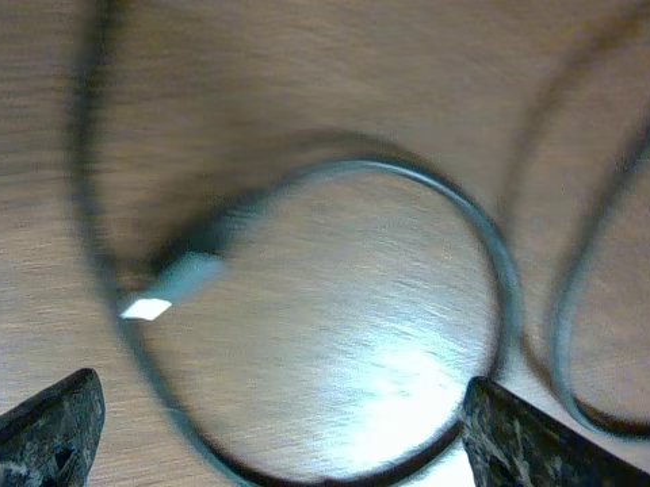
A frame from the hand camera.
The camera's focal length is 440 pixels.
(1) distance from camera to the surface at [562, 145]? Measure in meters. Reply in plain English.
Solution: Looking through the camera, the surface at [562, 145] is about 0.170m away.
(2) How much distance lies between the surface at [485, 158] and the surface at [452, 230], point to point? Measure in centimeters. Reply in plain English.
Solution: distance from the surface at [485, 158] to the surface at [452, 230] is roughly 2.8cm
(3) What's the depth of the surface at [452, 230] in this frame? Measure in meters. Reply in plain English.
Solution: Relative to the camera, the surface at [452, 230] sits at a depth of 0.167m.
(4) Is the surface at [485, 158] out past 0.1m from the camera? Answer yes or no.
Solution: yes
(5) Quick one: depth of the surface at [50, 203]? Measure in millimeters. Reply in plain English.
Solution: From the viewpoint of this photo, the surface at [50, 203] is 136mm away.
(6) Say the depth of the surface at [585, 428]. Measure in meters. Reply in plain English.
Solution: The distance between the lens and the surface at [585, 428] is 0.198m.
